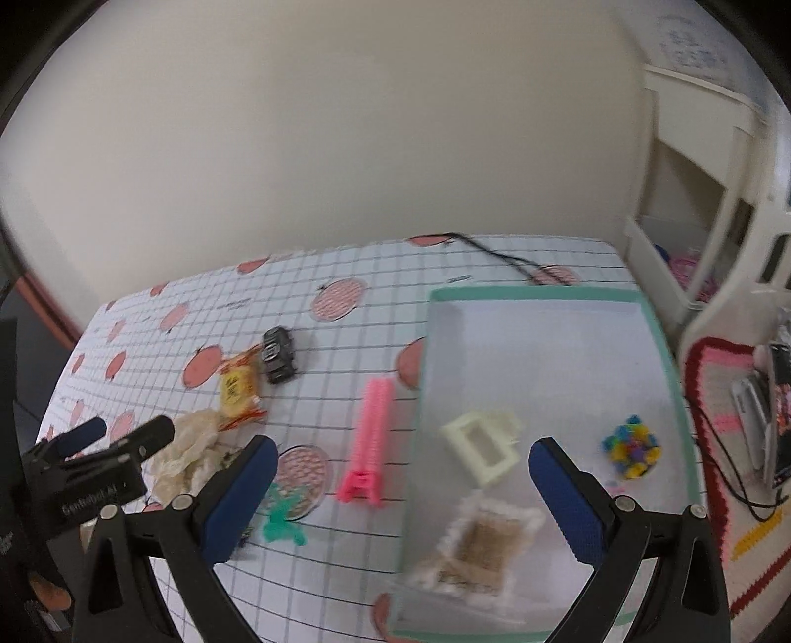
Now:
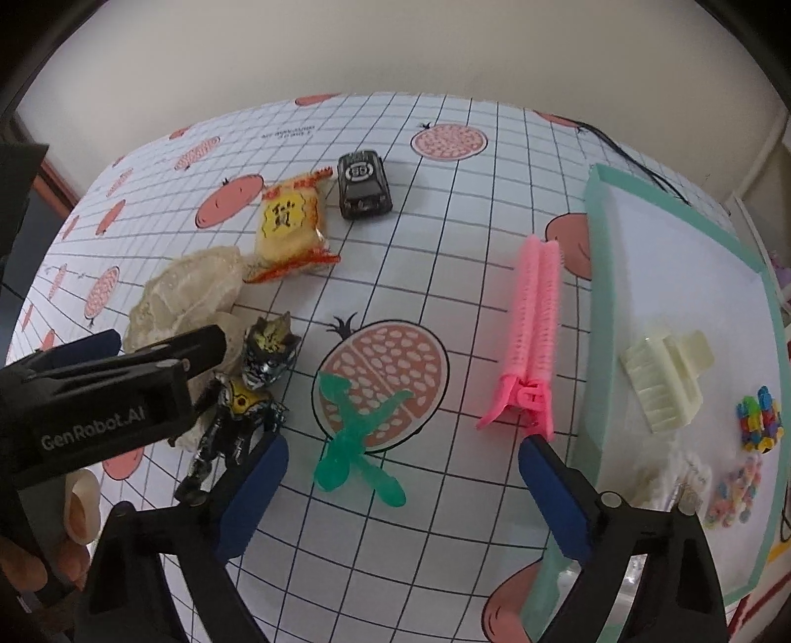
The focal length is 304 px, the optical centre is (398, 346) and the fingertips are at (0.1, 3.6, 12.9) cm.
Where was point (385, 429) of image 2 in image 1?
[299, 507]
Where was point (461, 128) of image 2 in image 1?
[348, 282]
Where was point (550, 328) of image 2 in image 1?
[376, 437]
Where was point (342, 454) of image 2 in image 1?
[276, 522]
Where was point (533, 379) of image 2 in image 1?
[365, 471]
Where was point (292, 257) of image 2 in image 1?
[241, 415]
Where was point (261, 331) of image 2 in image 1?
[227, 460]
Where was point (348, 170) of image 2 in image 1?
[264, 351]
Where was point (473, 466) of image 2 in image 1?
[348, 524]
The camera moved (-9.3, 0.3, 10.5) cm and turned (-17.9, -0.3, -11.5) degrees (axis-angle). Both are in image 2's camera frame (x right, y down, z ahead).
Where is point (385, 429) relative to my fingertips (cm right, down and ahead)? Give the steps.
Match in image 1: (299, 507)
Lens distortion: too large to triangulate
Depth ≈ 14.1 cm
Right of the camera ≈ -0.6 cm
Down from the camera ≈ 4.0 cm
From the fingertips = (right, down, depth) − fingertips = (-0.6, 4.0, 14.1) − (0.1, 3.6, 12.9) = (-0.7, 0.4, 1.2) cm
Would the fingertips close on that exact spot? maybe
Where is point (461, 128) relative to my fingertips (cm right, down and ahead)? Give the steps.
Match in image 1: (348, 282)
Lens distortion: too large to triangulate
Depth ≈ 22.6 cm
Right of the camera ≈ 6.0 cm
Down from the camera ≈ -20.4 cm
From the fingertips = (right, down, depth) − fingertips = (6.0, -20.4, 22.6) − (0.1, 3.6, 12.9) = (5.9, -24.0, 9.7) cm
Would the fingertips close on that exact spot? no
